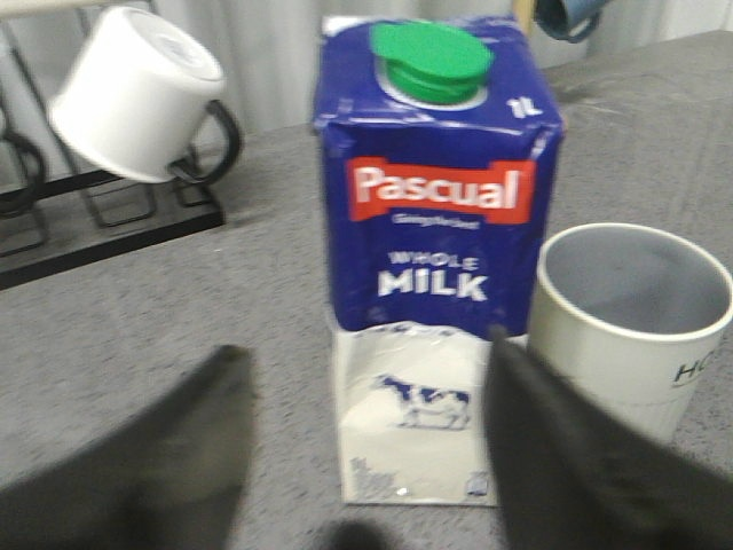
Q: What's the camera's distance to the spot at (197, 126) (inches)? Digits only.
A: 15.7
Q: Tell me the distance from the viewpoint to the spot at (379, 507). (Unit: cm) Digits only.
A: 26.7
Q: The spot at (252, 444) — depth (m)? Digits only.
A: 0.106
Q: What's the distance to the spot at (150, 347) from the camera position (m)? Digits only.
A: 0.357
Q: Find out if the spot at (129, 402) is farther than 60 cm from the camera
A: No.
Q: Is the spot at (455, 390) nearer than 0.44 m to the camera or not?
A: Yes.
